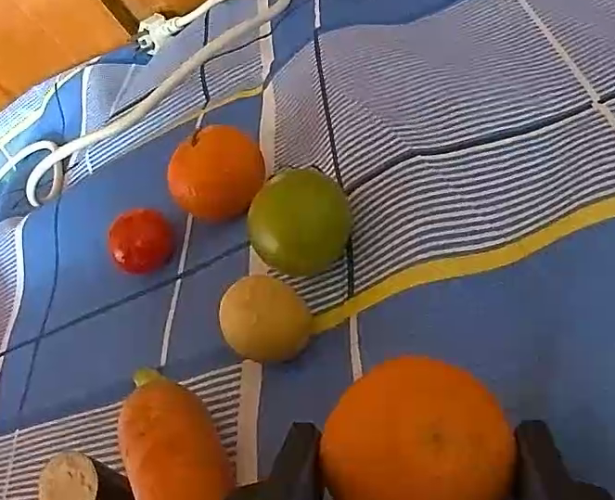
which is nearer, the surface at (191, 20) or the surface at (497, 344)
the surface at (497, 344)

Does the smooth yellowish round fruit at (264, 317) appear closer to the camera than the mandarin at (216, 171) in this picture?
yes

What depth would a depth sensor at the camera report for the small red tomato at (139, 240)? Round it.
approximately 9 inches

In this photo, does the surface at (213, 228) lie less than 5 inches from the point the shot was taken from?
no

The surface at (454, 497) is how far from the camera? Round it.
approximately 4 inches

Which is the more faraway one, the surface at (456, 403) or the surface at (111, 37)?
the surface at (111, 37)

